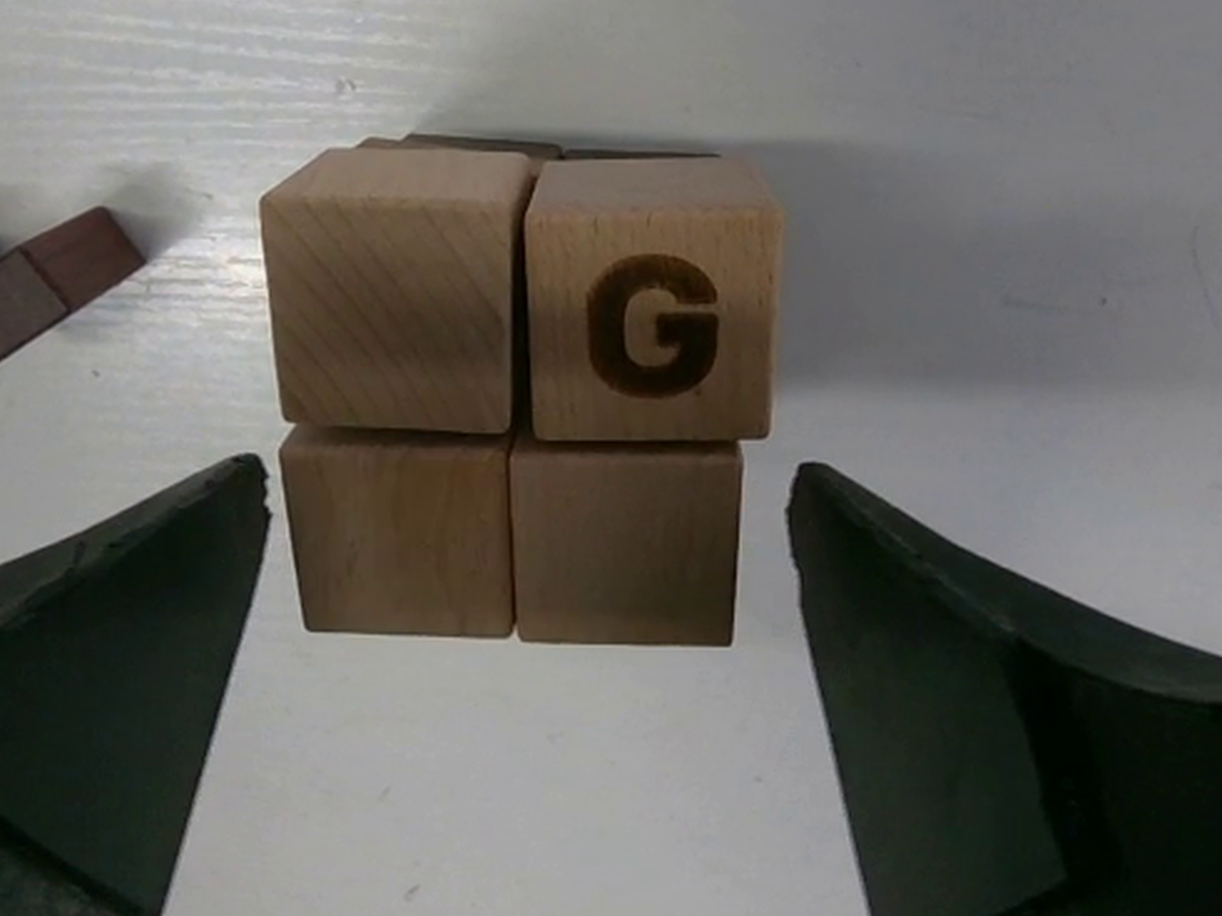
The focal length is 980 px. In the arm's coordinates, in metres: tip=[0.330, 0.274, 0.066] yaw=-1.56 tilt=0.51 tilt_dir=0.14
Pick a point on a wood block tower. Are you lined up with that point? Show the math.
Wood block tower: pixel (516, 394)
Going straight down, the gripper lands at: (524, 485)
Gap right in the picture ≈ 0.001 m
Gap up in the picture ≈ 0.020 m
Picture right, in the arm's axes = (cos(yaw), sin(yaw)) = (cos(-1.56), sin(-1.56)) = (0.011, -1.000)
Picture up, in the arm's axes = (-sin(yaw), cos(yaw)) = (1.000, 0.011)
Move = gap right * picture right + gap up * picture up = 0.001 * (0.011, -1.000) + 0.020 * (1.000, 0.011) = (0.020, -0.001) m
Target = tip + move = (0.330, 0.274) + (0.020, -0.001) = (0.350, 0.273) m
Length of the move = sqrt(0.020^2 + (-0.001)^2) = 0.02002 m
Lined up (within 0.02 m)? 0.02002 >= 0.02, so no
